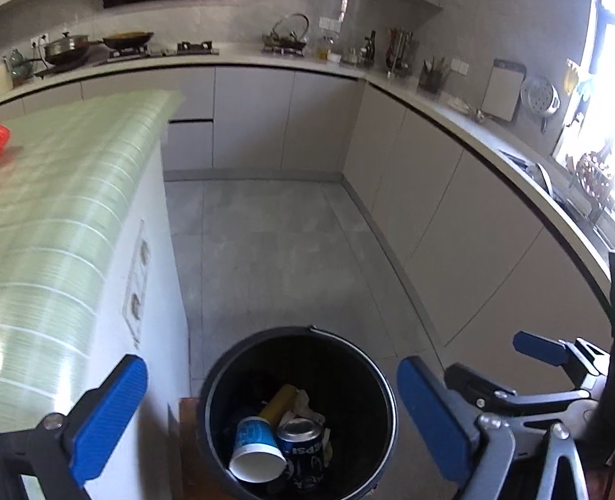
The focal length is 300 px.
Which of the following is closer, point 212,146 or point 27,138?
point 27,138

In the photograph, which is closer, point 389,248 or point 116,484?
point 116,484

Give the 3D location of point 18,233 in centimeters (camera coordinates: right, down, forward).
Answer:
(-24.5, -2.1, 16.7)

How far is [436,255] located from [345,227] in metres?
0.641

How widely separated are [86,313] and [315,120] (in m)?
1.758

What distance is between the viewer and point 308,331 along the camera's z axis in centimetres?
39.0

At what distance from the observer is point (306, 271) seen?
1.391m

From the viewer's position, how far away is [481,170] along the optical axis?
0.901 metres

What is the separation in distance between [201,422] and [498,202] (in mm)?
1011

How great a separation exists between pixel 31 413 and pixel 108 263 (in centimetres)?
13.5

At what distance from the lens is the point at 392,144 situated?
1412mm

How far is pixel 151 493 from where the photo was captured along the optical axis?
25.9cm

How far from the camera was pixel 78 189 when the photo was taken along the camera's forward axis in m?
0.222

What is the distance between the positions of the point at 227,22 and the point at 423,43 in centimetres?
137.5

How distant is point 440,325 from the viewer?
3.786 feet

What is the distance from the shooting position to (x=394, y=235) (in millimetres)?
1476

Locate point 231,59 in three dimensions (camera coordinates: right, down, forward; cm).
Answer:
(-36.1, -101.4, 131.2)

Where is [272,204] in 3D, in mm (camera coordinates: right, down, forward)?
(-202, -266, 1729)

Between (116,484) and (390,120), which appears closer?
(116,484)

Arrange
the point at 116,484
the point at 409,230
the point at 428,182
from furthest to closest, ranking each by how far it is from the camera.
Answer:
1. the point at 409,230
2. the point at 428,182
3. the point at 116,484

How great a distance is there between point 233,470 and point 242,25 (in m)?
2.237

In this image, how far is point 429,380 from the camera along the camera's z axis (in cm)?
8.9

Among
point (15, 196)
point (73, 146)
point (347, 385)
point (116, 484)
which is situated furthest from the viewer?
point (347, 385)
